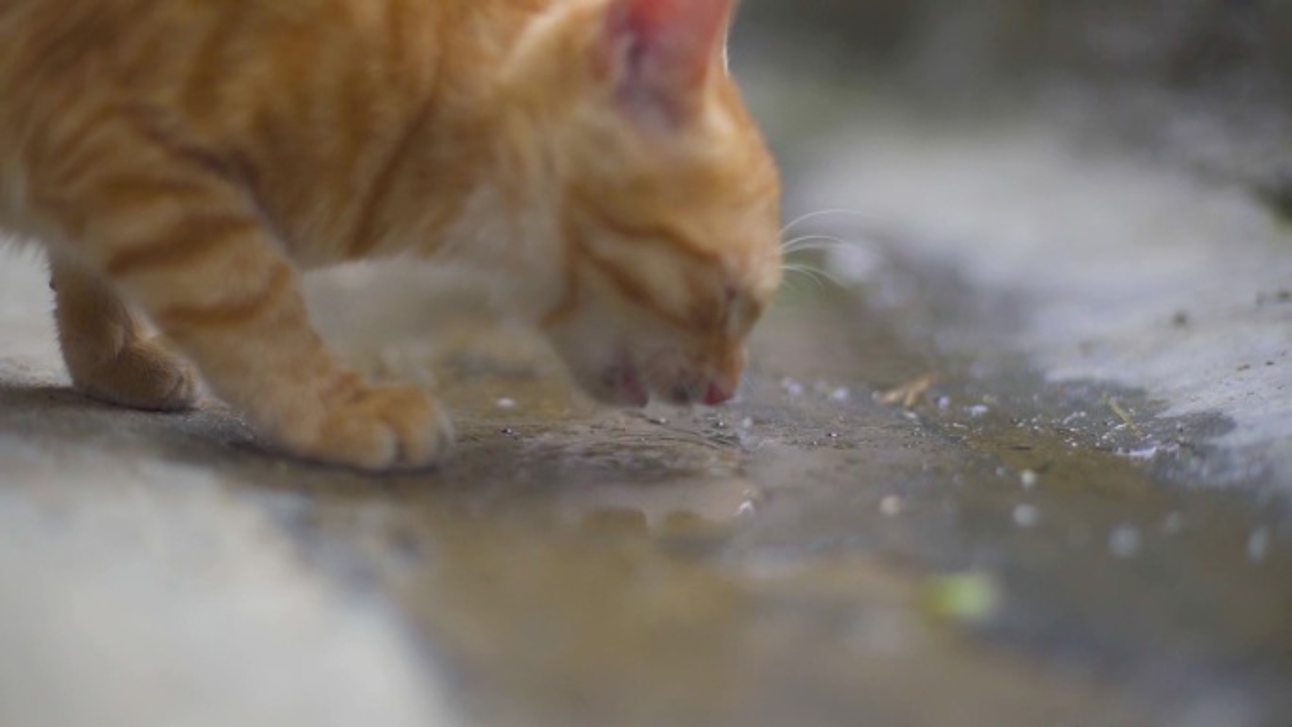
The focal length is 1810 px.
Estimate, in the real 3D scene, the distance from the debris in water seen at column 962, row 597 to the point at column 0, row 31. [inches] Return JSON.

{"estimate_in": 8.2}

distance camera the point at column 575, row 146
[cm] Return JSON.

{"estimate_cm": 34.5}

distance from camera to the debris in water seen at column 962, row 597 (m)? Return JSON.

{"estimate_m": 0.281}

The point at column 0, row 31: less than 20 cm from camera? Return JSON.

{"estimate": false}

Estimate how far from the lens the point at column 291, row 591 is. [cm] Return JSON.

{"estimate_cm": 27.2}

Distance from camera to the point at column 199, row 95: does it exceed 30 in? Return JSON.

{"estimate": false}

